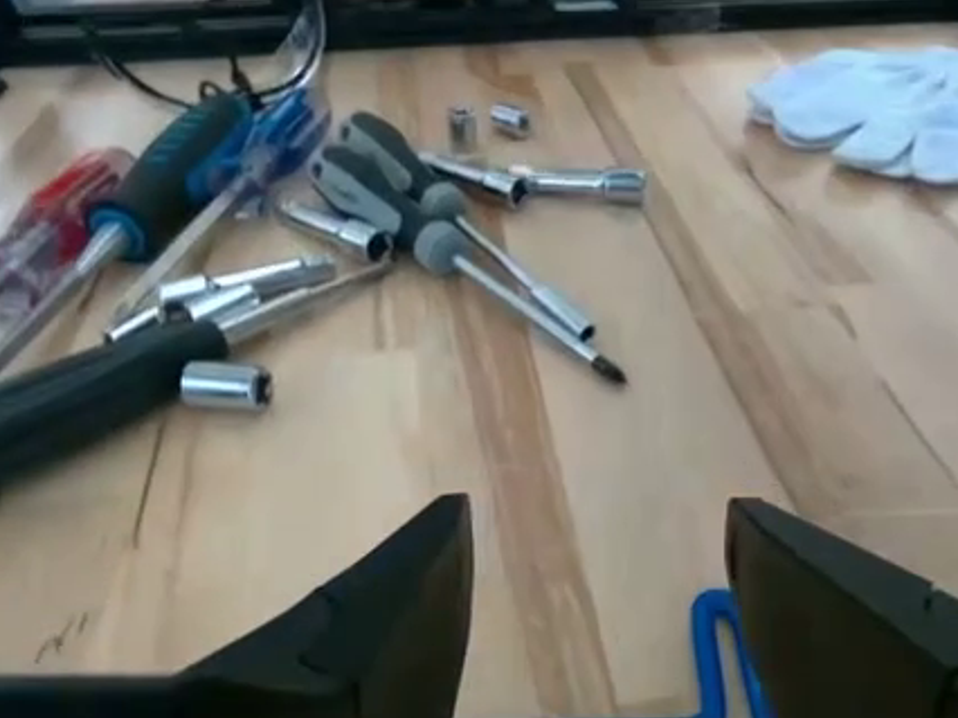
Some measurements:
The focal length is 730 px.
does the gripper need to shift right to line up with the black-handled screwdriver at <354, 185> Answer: No
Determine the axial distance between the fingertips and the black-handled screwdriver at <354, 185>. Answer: 9.8 in
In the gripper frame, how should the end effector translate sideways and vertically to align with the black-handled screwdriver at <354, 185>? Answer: Left by 3.7 in, up by 1.3 in
